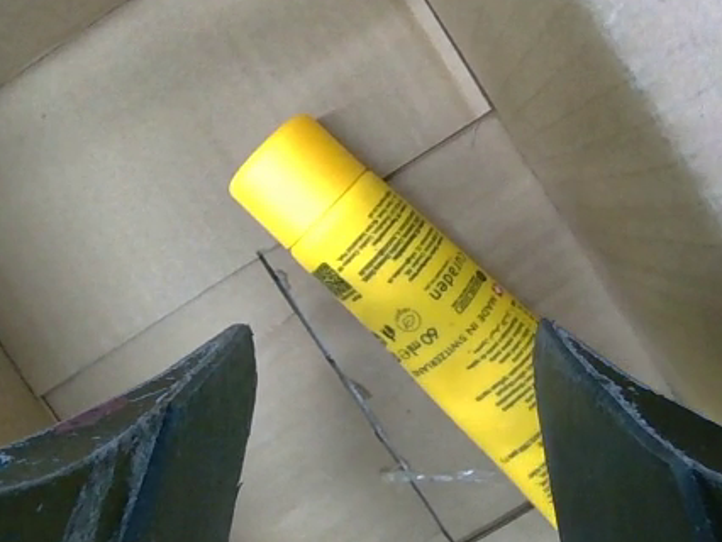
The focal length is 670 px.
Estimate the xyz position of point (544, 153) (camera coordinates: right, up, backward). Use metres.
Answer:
(0.043, 0.027, -0.151)

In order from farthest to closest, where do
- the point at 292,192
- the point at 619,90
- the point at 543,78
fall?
the point at 292,192
the point at 543,78
the point at 619,90

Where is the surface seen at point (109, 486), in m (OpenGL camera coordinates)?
(-0.029, -0.025, -0.080)

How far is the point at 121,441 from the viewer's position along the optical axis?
3.49 inches

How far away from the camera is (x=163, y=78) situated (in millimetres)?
192

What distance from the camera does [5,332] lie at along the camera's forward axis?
8.03 inches

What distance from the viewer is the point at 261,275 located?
7.59 inches

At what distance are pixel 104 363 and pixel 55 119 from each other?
0.237 ft

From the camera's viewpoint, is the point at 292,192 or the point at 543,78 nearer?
the point at 543,78

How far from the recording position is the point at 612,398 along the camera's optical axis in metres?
0.098

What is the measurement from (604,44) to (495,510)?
14.7cm

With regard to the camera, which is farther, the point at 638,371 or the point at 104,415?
the point at 638,371

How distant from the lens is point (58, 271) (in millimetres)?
201

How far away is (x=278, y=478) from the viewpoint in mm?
199

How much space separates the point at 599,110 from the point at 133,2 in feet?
0.478

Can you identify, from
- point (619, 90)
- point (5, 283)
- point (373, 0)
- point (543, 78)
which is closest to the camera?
point (619, 90)

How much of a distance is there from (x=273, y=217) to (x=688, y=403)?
0.120 meters

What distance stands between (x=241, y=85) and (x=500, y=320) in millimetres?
98

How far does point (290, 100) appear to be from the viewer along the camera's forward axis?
0.187 metres

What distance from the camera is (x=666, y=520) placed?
2.82 inches

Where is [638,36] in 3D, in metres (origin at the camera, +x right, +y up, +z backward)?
(0.036, 0.030, -0.082)

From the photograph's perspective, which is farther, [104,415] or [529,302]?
[529,302]
